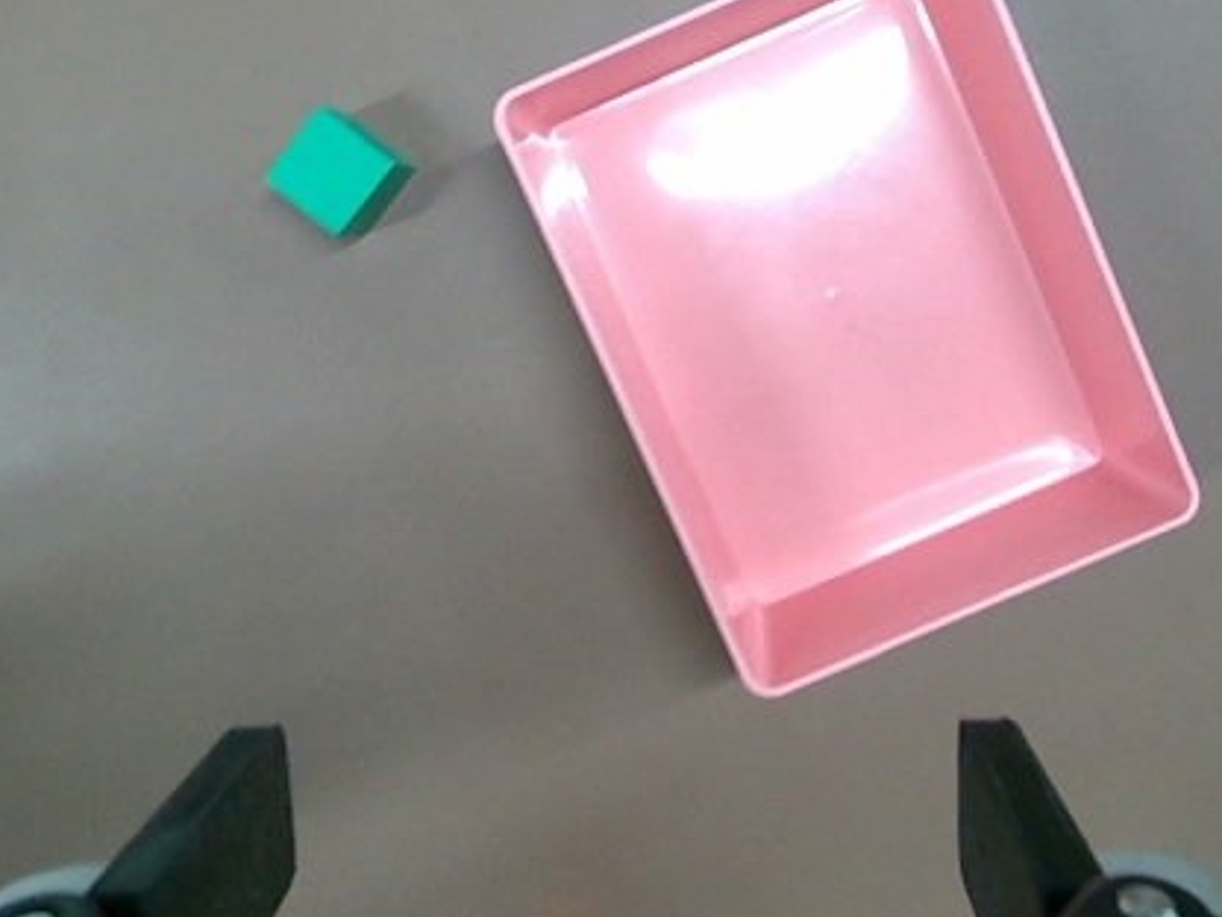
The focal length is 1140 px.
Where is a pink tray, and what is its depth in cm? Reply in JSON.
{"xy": [806, 201], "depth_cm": 62.5}
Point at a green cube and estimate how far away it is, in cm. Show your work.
Location: (345, 174)
Opposite edges: (295, 140), (384, 208)
Span in the image = sqrt((384 - 295)^2 + (208 - 140)^2) = 112 px
True span ≈ 5.5 cm
Distance = focal length * true span / span in the image = 1140 * 5.5 / 112 = 56.0 cm
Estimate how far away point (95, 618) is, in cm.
65.2
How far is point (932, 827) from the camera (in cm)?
66.4
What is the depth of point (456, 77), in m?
0.619
